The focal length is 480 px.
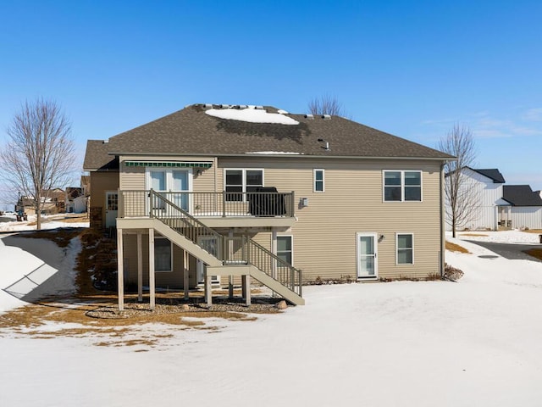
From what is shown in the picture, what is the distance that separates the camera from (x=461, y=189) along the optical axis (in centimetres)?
4772

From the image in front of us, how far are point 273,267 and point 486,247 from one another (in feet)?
60.4

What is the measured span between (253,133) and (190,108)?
430 centimetres

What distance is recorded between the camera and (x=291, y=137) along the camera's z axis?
23656 millimetres

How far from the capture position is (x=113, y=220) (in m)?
28.6

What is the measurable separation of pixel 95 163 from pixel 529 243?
102 feet

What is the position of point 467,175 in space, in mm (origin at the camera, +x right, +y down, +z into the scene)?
(20109, -2823, 49281)

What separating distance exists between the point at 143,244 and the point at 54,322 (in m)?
6.78

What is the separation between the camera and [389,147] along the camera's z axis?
2381 cm

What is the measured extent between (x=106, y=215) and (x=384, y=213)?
646 inches

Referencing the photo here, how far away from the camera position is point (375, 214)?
23.1 metres

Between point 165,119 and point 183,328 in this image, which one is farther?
point 165,119

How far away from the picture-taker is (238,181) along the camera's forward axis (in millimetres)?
21625

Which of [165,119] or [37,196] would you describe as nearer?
[165,119]

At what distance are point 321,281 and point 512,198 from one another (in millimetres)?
44958

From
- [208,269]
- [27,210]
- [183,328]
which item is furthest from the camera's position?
[27,210]

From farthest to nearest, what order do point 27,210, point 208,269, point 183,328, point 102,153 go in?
point 27,210 > point 102,153 > point 208,269 > point 183,328

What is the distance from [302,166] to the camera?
22297mm

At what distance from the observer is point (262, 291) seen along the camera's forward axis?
2066cm

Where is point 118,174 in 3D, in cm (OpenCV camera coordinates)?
(-916, -175, 2878)

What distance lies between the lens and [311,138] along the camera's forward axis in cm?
2388

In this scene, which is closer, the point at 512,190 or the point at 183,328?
the point at 183,328

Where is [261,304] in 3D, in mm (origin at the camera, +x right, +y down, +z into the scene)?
(-353, 3666, 17406)
